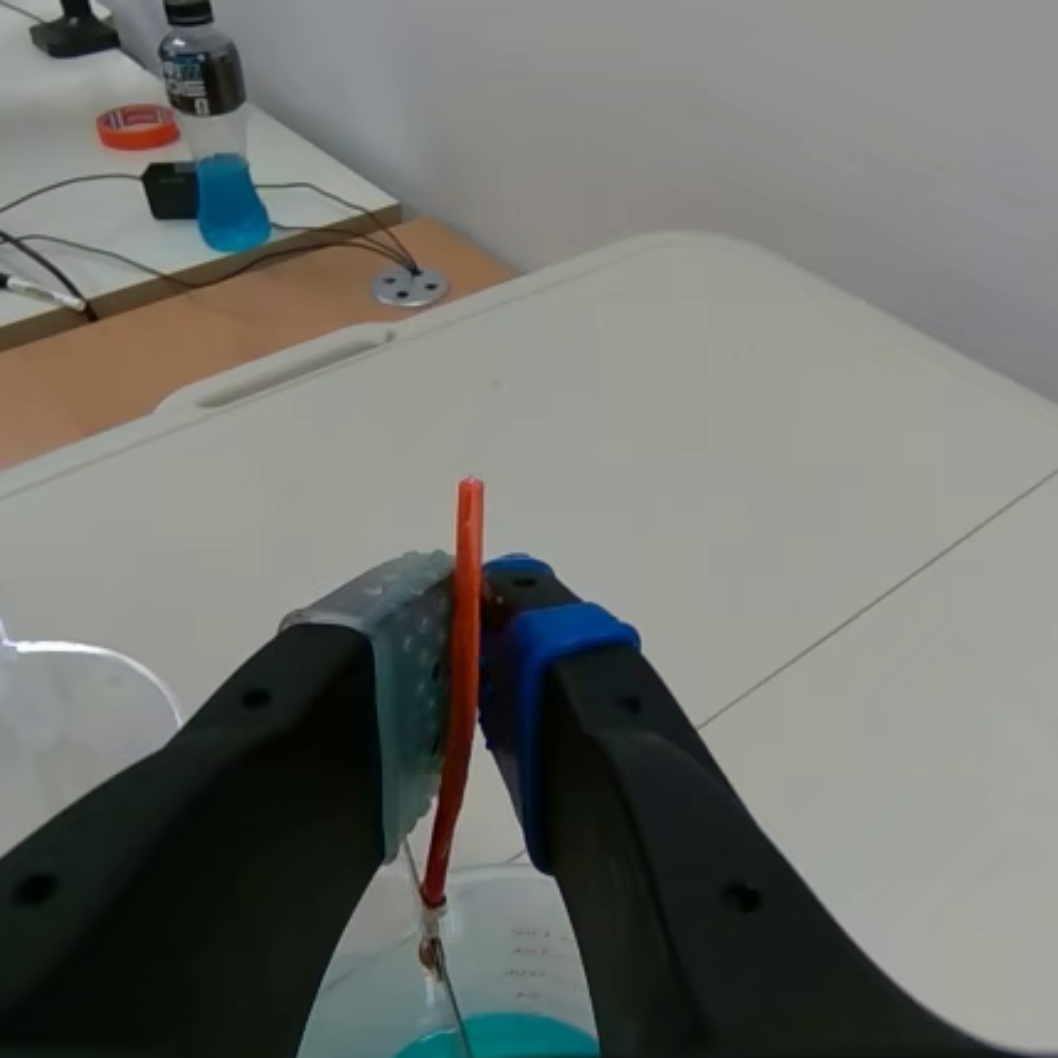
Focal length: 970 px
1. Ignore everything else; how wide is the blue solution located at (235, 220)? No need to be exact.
0.06 m, roughly.
